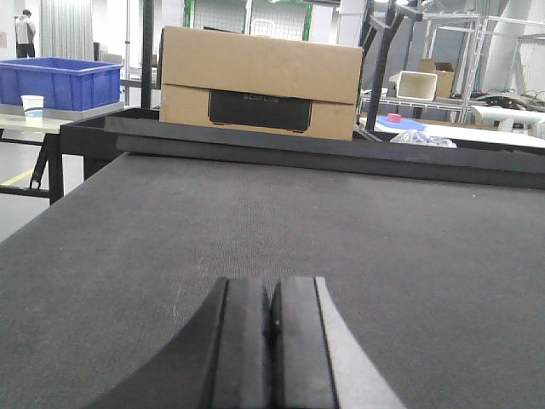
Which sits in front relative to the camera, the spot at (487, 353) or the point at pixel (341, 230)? spot at (487, 353)
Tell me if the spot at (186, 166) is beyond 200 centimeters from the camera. No.
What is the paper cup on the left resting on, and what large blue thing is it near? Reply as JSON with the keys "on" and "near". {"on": "a small table", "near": "a blue plastic bin"}
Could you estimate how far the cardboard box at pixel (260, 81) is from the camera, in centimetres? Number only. 96.7
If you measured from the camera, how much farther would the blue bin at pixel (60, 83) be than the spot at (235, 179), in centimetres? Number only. 61.9
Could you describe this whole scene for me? A dark, flat work surface fills the foreground, with the black gripper's fingers reaching in from the bottom edge. Beyond it, a big brown cardboard box sits at the back, with a blue bin and a cup to the left and metal shelving with assorted items to the right. The background looks like a workshop or lab, and a person in a white top and dark trousers is partly visible at the far left.
